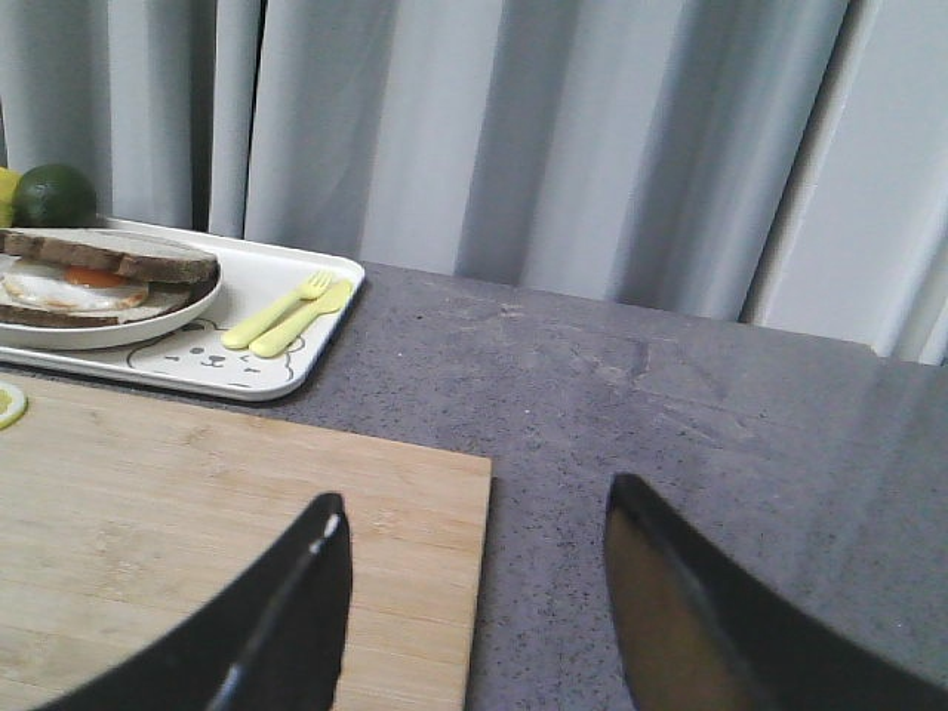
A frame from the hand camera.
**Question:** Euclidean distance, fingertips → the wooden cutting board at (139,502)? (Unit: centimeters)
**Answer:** 31 centimetres

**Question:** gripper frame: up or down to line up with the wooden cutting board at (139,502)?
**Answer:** down

